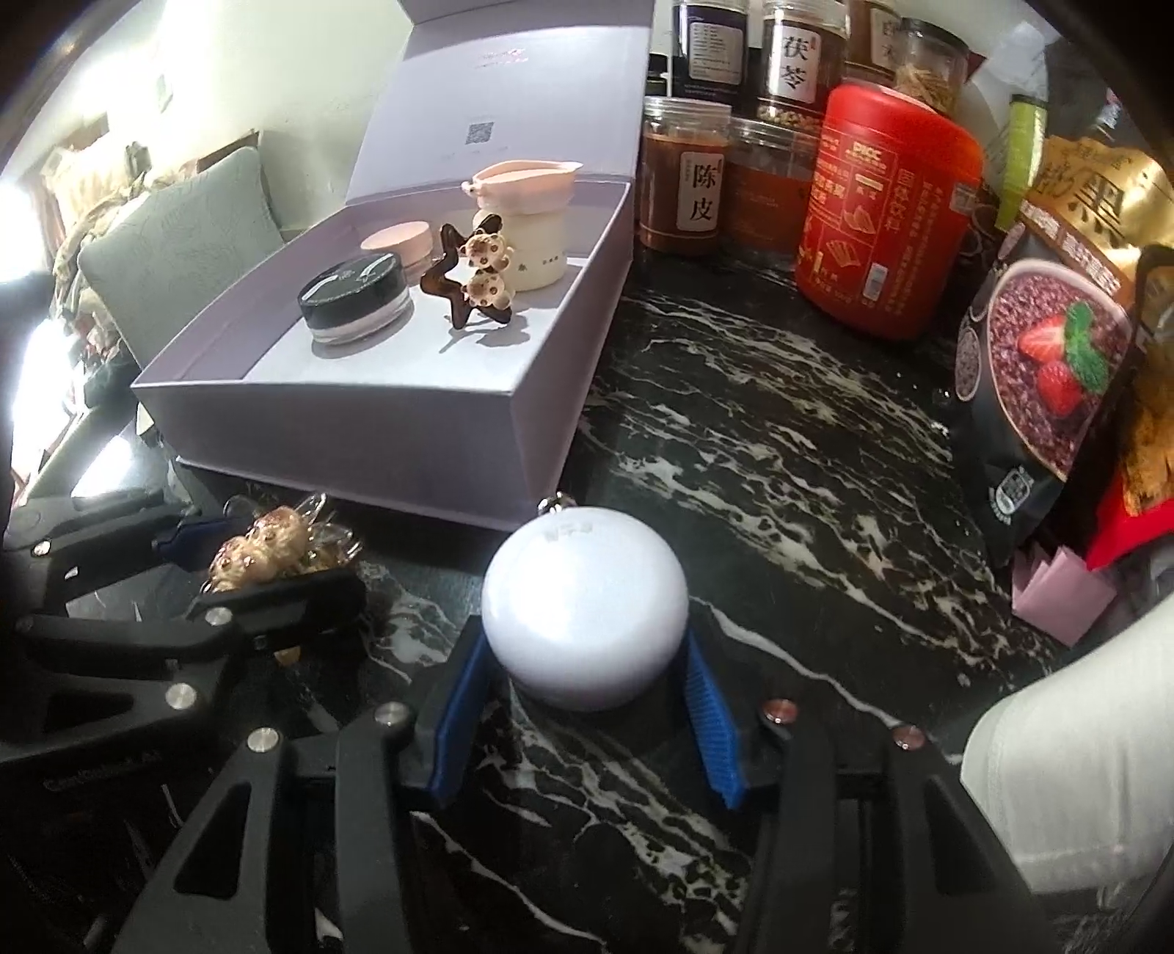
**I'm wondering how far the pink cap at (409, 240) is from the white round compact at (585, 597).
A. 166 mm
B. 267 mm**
B

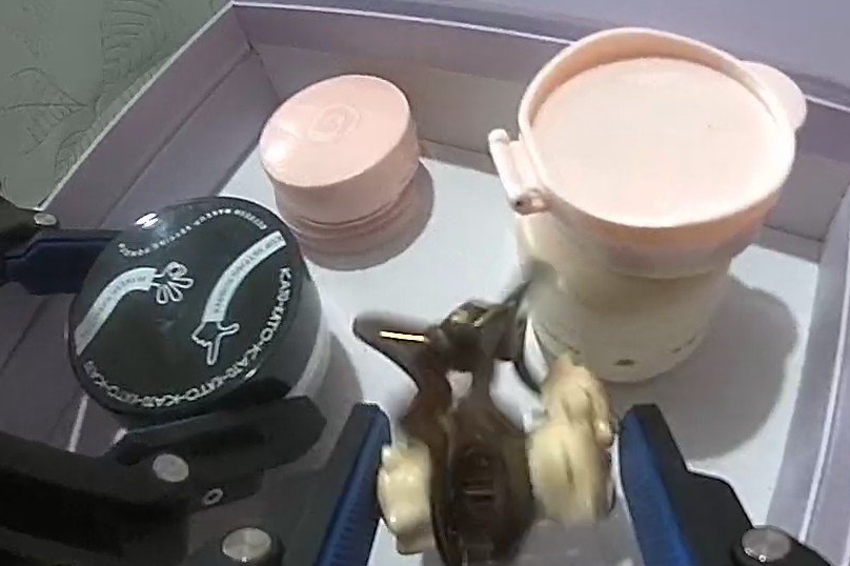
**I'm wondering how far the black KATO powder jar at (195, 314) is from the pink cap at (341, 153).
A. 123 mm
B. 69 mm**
B

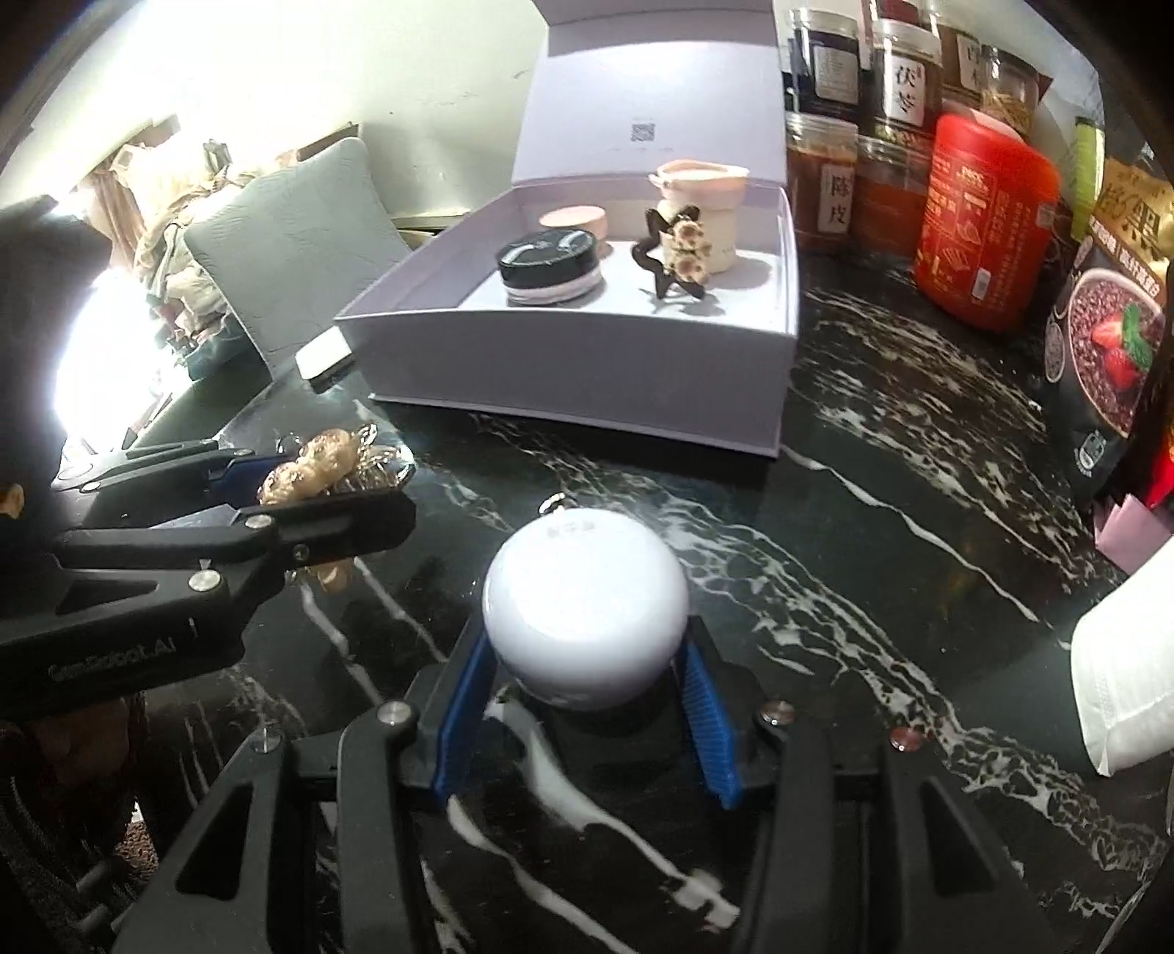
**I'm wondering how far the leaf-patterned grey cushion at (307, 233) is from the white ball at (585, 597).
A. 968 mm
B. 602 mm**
A

